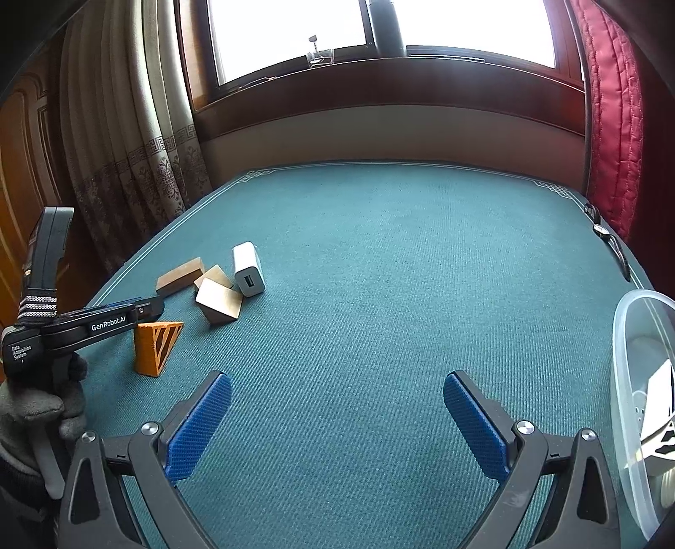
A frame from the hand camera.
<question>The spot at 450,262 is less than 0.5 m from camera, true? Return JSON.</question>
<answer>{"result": true}</answer>
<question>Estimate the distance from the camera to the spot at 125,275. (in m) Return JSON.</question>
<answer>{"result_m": 0.303}</answer>
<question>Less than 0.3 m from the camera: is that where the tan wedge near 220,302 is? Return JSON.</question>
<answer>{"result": true}</answer>
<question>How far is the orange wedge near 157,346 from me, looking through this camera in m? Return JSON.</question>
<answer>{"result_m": 0.170}</answer>
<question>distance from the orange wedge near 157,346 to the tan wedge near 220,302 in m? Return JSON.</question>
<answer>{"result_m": 0.067}</answer>
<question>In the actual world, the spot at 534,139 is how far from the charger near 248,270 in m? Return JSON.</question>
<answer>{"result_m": 0.588}</answer>
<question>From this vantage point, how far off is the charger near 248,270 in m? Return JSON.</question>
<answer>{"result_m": 0.204}</answer>
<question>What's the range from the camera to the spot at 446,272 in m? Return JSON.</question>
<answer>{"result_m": 0.207}</answer>
